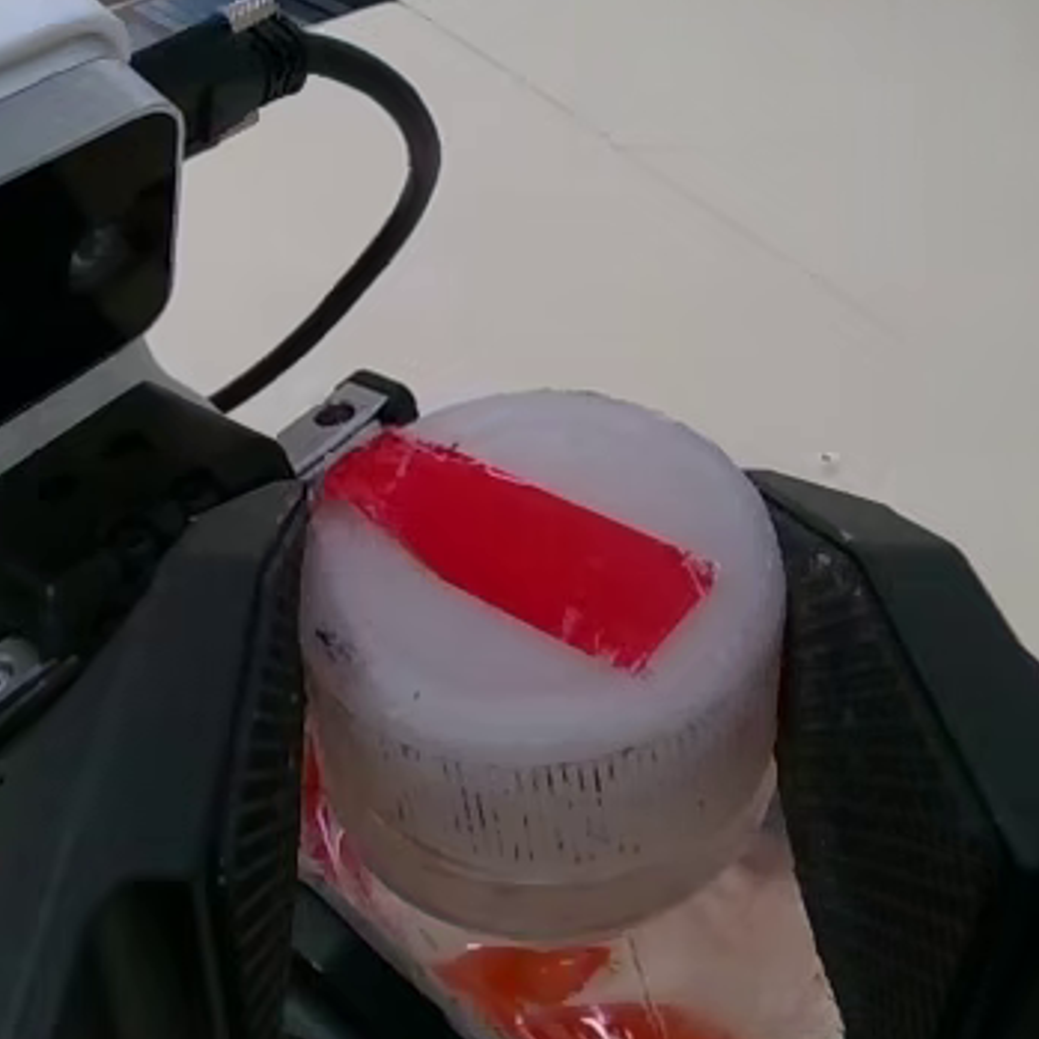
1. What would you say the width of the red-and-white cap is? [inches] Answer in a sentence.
To fit around the red-and-white cap, the fingers should spread 1.3in.
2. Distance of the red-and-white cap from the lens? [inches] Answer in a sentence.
The red-and-white cap sits 3.3in from the camera.
